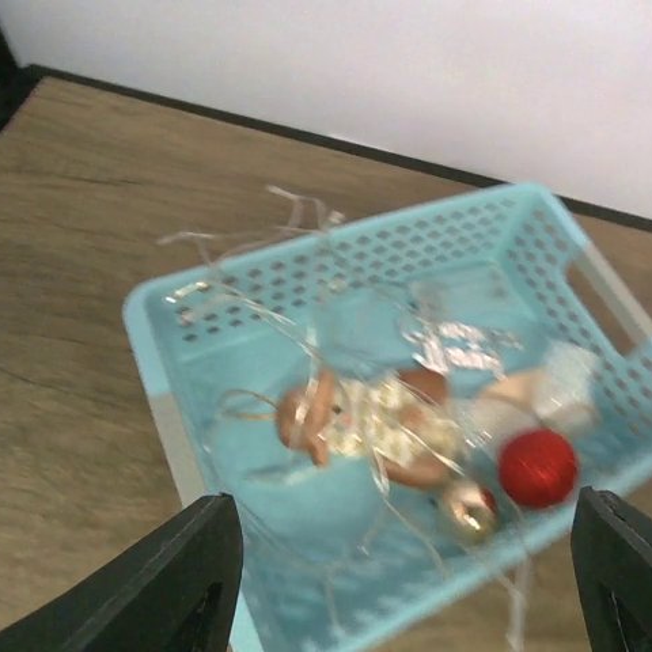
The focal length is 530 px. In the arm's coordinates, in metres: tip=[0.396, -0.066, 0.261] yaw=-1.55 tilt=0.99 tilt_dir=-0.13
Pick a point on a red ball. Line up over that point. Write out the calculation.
Red ball: pixel (539, 465)
Spot straight below the gripper: (313, 609)
Gap right in the image ≈ 0.123 m
Gap up in the image ≈ 0.074 m
Image right, in the arm's axes = (cos(yaw), sin(yaw)) = (cos(-1.55), sin(-1.55)) = (0.021, -1.000)
Image up, in the arm's axes = (-sin(yaw), cos(yaw)) = (1.000, 0.021)
Move = gap right * image right + gap up * image up = 0.123 * (0.021, -1.000) + 0.074 * (1.000, 0.021) = (0.077, -0.121) m
New position = tip + move = (0.396, -0.066) + (0.077, -0.121) = (0.473, -0.187) m
Length of the move = sqrt(0.077^2 + (-0.121)^2) = 0.143 m
Already lined up (within 0.02 m)? 0.143 >= 0.02, so no
